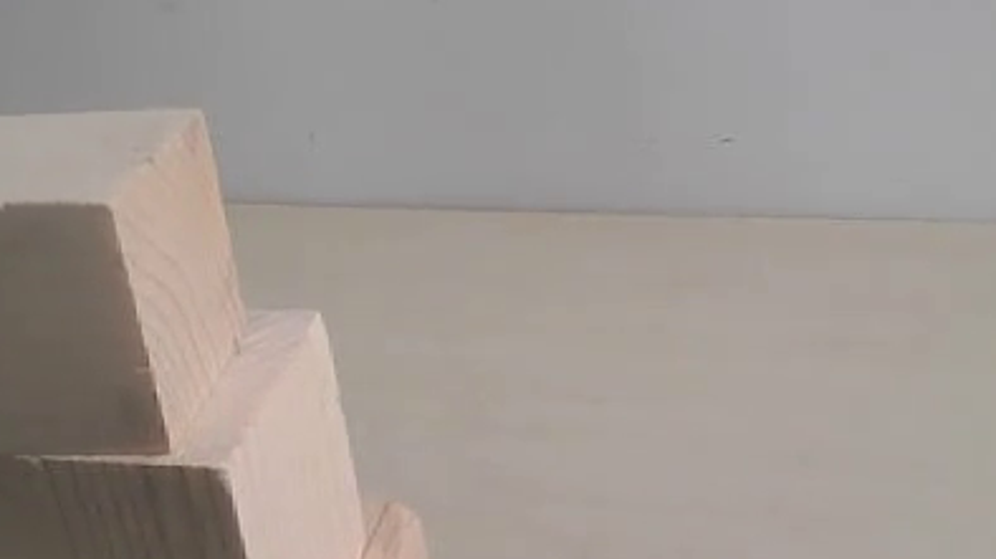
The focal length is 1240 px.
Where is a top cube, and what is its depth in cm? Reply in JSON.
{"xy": [39, 261], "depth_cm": 16.2}
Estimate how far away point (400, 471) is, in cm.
50.6
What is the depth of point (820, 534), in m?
0.44
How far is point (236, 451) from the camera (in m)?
0.17
